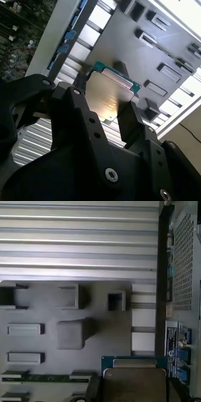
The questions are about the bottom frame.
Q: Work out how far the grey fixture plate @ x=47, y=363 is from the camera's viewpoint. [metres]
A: I'd estimate 0.380 metres.
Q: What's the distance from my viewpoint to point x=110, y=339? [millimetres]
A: Maybe 373 millimetres.
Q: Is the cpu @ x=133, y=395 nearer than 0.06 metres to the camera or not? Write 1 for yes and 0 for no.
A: 0
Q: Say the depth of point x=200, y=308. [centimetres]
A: 20.1 centimetres, roughly.
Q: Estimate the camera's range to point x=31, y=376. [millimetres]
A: Somewhere near 371 millimetres.
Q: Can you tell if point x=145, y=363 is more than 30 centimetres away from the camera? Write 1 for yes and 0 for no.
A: 0
